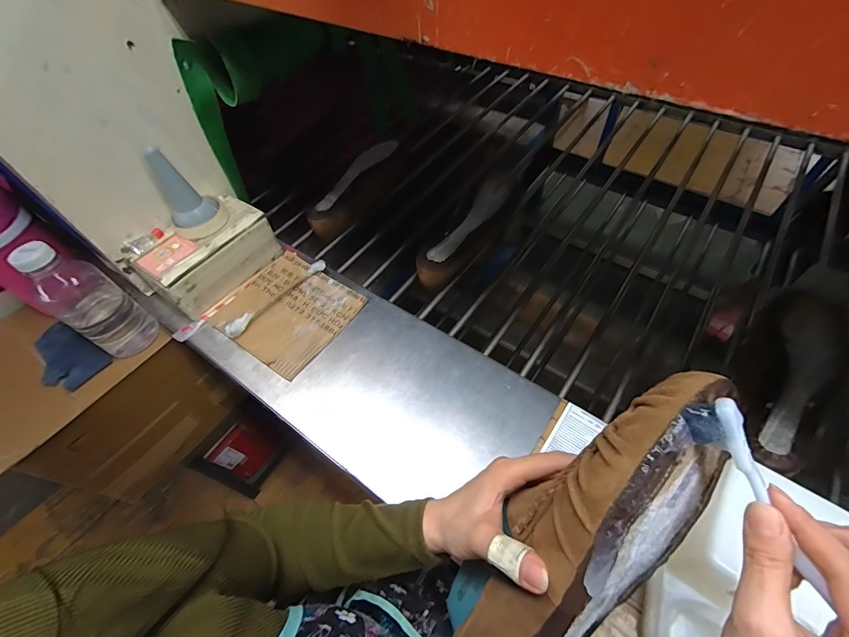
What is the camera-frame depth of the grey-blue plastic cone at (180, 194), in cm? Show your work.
Edge pixels: (143, 153), (226, 223)
True size parallel to the image plane ≈ 16.1 cm
Apparent size = √((226 − 143)² + (223 − 153)²) = 109 px
Focal length ≈ 380 px
Distance = focal length × true size / apparent size = 380 × 16.1 / 109 = 56.1 cm
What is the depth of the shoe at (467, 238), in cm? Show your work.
Edge pixels: (518, 178), (422, 285)
True size parallel to the image plane ≈ 26.6 cm
Apparent size = √((518 − 422)² + (285 − 178)²) = 144 px
Distance = focal length × true size / apparent size = 380 × 26.6 / 144 = 70.2 cm
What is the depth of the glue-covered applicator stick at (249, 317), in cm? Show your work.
Edge pixels: (225, 335), (326, 264)
True size parallel to the image plane ≈ 19.8 cm
Apparent size = √((326 − 225)² + (335 − 264)²) = 123 px
Distance = focal length × true size / apparent size = 380 × 19.8 / 123 = 61.2 cm
